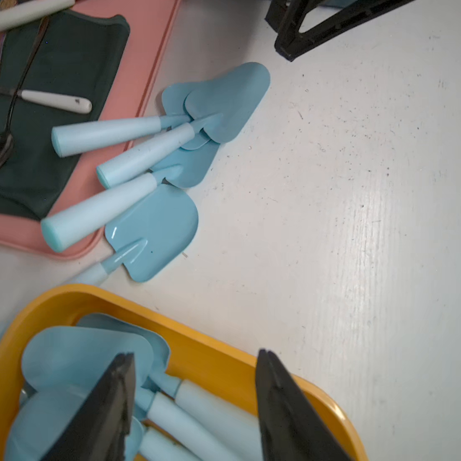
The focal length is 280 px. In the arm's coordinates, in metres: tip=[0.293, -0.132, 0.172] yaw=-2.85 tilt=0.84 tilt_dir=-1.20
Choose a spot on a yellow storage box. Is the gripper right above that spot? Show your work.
Yellow storage box: at (211, 349)
Spot straight below the gripper: (209, 341)
Gap right in the image ~ 0.001 m
Gap up in the image ~ -0.006 m
Image right, in the arm's axes = (cos(yaw), sin(yaw)) = (cos(-2.85), sin(-2.85)) = (-0.958, -0.287)
Image up, in the arm's axes = (-sin(yaw), cos(yaw)) = (0.287, -0.958)
Move = gap right * image right + gap up * image up = 0.001 * (-0.958, -0.287) + (-0.006) * (0.287, -0.958) = (-0.003, 0.005) m
Goal = tip + move = (0.293, -0.132) + (-0.003, 0.005) = (0.290, -0.127) m
Length of the move = sqrt((-0.003)**2 + 0.005**2) = 0.006 m
Lined up (within 0.02 m)? 0.006 < 0.02, so yes
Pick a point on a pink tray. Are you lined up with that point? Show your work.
Pink tray: at (154, 45)
Spot straight below the gripper: (209, 341)
Gap right in the image ~ -0.063 m
Gap up in the image ~ 0.309 m
Image right, in the arm's axes = (cos(yaw), sin(yaw)) = (cos(-2.85), sin(-2.85)) = (-0.958, -0.287)
Image up, in the arm's axes = (-sin(yaw), cos(yaw)) = (0.287, -0.958)
Move = gap right * image right + gap up * image up = -0.063 * (-0.958, -0.287) + 0.309 * (0.287, -0.958) = (0.149, -0.278) m
Goal = tip + move = (0.293, -0.132) + (0.149, -0.278) = (0.442, -0.410) m
Length of the move = sqrt(0.149**2 + (-0.278)**2) = 0.315 m
Lined up (within 0.02 m)? 0.315 >= 0.02, so no
